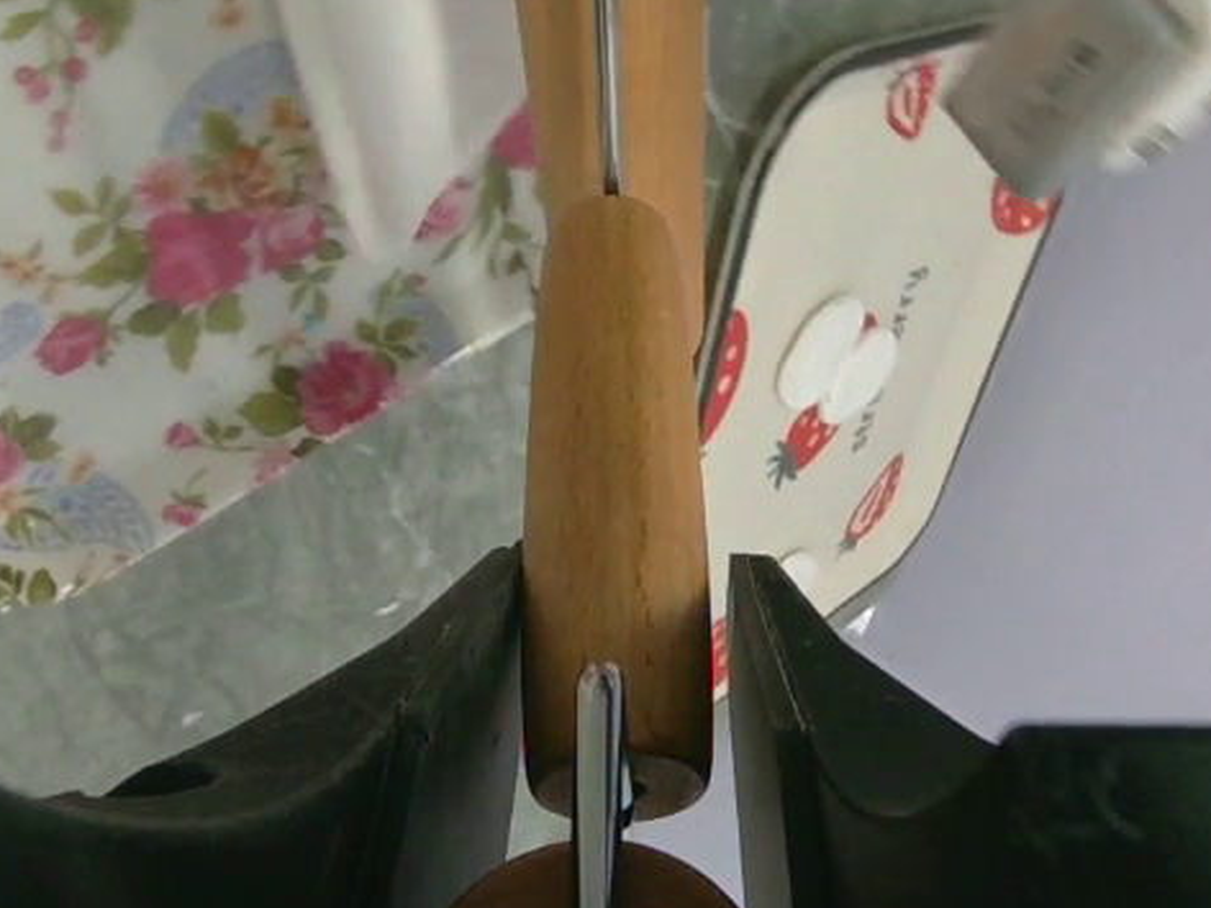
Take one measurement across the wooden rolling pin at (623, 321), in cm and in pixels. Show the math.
True size ≈ 2.3 cm
Edges: (537, 323), (699, 321)
Size in the image = √((699 − 537)² + (323 − 321)²) = 162 px
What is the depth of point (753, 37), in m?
0.34
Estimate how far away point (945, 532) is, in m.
0.74
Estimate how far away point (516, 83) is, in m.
0.27
